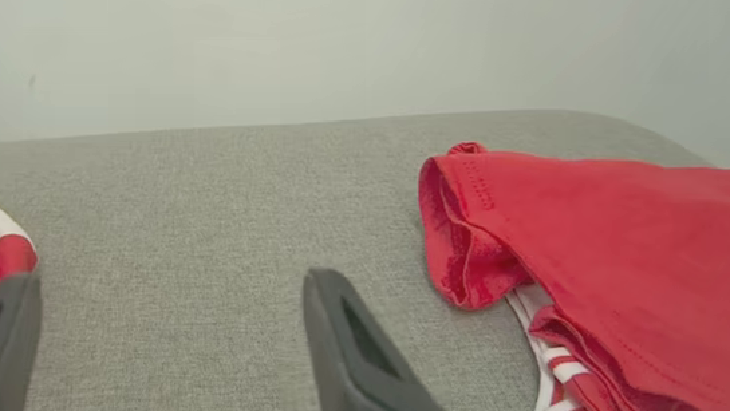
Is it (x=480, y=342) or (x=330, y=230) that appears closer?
(x=480, y=342)

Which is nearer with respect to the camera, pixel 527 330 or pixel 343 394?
pixel 343 394

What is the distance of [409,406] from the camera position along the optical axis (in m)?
0.084

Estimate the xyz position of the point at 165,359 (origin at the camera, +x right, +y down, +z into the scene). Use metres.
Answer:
(-0.076, 0.059, 0.242)

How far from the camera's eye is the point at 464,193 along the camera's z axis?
0.313 meters

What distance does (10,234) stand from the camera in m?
0.259

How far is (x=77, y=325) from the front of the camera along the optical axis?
0.251 meters

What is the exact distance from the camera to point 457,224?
11.95 inches

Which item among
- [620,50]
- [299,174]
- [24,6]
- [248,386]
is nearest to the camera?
[248,386]

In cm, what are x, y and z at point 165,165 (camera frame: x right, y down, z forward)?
(-12.2, -2.7, 39.6)

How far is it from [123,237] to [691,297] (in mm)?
238

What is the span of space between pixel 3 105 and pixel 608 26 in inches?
22.47

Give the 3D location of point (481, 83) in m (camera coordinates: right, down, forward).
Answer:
(0.106, -0.115, 0.686)

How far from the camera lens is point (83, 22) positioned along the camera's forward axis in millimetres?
568

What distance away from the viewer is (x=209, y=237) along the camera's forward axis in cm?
31.8

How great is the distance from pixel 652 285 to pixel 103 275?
22.2 cm

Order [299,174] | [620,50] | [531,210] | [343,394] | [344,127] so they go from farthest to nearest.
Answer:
1. [620,50]
2. [344,127]
3. [299,174]
4. [531,210]
5. [343,394]

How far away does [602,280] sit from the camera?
0.274 m

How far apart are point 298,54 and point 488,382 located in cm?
44.0

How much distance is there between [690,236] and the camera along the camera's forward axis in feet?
0.979

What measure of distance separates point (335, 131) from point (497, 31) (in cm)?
25.9

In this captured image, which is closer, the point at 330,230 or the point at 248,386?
the point at 248,386

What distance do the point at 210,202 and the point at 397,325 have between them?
13.3 cm
